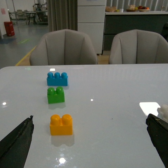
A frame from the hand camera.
Q1. What's the z-distance of the yellow block at x=61, y=125 from the camera?
Options: 38.2cm | 62.4cm | 102.0cm
A1. 38.2cm

Q2. Ignore everything else; how wide is the yellow block at x=61, y=125?
Options: 1.5cm | 0.8cm | 6.3cm | 3.1cm
A2. 6.3cm

